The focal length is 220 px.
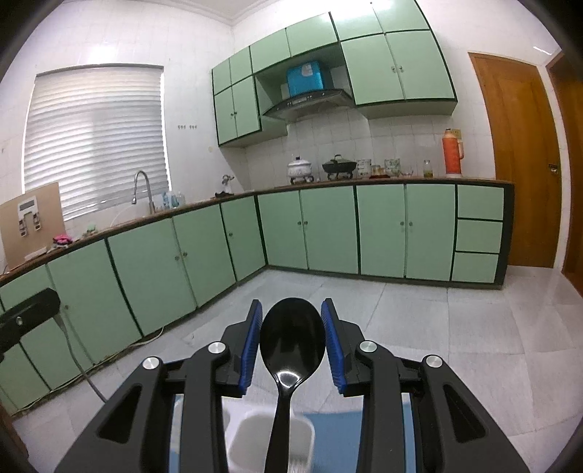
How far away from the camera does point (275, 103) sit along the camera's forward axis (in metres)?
2.006

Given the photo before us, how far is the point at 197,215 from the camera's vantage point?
1.516 metres

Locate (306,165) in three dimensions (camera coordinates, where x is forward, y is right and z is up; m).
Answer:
(1.952, 0.137, 0.755)

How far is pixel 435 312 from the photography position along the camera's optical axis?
114.0cm

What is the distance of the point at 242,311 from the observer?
5.036 ft

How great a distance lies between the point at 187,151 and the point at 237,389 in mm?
2356

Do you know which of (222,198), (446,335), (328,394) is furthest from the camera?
(222,198)

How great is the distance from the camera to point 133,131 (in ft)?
4.585

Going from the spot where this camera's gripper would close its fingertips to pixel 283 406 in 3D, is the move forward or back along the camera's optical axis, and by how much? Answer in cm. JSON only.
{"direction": "back", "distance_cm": 5.6}

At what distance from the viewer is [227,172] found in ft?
7.820

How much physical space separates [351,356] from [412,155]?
208.3 cm

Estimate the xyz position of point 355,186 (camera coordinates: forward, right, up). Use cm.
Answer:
(152.1, 45.6, 44.1)

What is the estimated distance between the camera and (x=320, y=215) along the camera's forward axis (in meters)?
1.761

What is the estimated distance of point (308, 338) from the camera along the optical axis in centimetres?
9.9

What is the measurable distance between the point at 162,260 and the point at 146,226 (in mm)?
253

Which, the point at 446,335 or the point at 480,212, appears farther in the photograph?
the point at 480,212

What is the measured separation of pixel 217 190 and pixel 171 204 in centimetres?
60.3

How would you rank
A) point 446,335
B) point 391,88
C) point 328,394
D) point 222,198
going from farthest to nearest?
point 222,198 → point 391,88 → point 446,335 → point 328,394

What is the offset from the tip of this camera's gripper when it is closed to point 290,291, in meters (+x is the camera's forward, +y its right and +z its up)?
(1.626, -0.012, -0.306)

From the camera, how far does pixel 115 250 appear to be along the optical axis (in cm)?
102.0

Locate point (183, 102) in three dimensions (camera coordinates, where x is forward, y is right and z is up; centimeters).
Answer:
(175.0, -112.6, 150.6)

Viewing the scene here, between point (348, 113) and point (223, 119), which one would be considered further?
point (223, 119)

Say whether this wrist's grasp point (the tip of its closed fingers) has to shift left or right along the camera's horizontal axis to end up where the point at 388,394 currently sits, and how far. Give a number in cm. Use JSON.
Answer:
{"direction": "right", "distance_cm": 2.8}

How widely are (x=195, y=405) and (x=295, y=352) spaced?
0.185 feet

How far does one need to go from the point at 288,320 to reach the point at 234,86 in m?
2.534

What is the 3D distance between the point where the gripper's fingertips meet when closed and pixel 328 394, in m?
0.871

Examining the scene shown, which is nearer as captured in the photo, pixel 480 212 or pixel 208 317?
pixel 480 212
